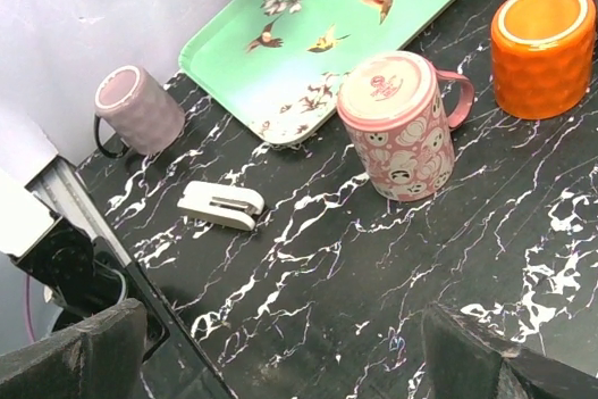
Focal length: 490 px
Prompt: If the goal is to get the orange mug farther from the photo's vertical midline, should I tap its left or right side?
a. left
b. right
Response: a.

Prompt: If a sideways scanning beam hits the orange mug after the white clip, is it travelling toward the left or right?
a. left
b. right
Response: b.

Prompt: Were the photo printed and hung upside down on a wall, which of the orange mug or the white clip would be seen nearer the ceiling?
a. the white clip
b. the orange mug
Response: a.

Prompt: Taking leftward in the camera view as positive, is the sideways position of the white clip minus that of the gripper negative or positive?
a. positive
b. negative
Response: a.

